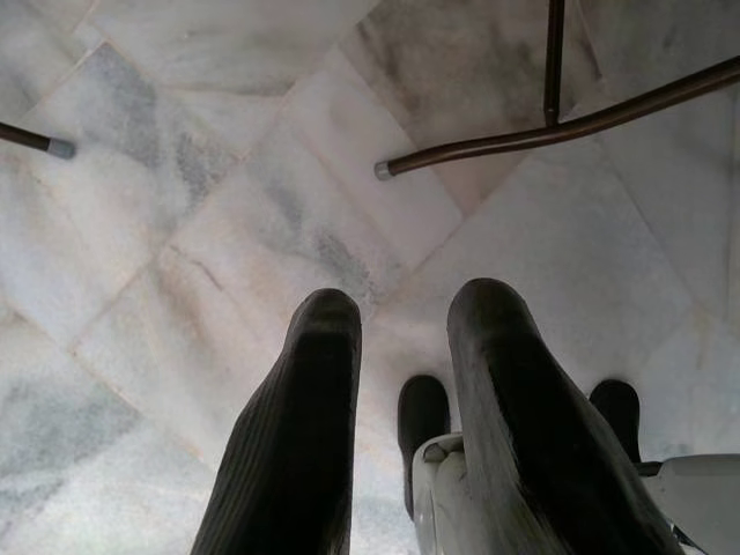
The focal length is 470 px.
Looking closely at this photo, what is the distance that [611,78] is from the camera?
70.2 cm

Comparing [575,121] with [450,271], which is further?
[450,271]

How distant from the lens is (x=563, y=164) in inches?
26.75

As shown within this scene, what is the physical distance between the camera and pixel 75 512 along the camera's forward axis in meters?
0.633

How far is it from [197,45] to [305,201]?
0.908ft

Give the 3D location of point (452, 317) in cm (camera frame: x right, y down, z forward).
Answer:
(1.6, 0.8, 9.7)

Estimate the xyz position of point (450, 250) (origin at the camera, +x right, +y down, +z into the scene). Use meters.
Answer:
(0.107, -0.036, 0.672)

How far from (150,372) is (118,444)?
105 millimetres

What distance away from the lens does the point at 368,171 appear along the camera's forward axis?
676mm

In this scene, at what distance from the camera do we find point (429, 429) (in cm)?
60.8

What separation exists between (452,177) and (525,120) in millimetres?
137

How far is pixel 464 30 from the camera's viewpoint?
0.692 m

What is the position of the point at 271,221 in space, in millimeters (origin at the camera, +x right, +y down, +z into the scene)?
(-146, -77, 667)

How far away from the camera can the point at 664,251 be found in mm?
679

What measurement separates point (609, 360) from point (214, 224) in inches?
23.13

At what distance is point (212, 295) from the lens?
0.657 meters

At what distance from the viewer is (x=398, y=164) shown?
2.112 feet

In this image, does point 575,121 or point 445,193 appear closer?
point 575,121

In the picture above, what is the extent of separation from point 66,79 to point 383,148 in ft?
1.516

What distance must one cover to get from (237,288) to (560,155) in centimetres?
49.6

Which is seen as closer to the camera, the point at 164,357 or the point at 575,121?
the point at 575,121
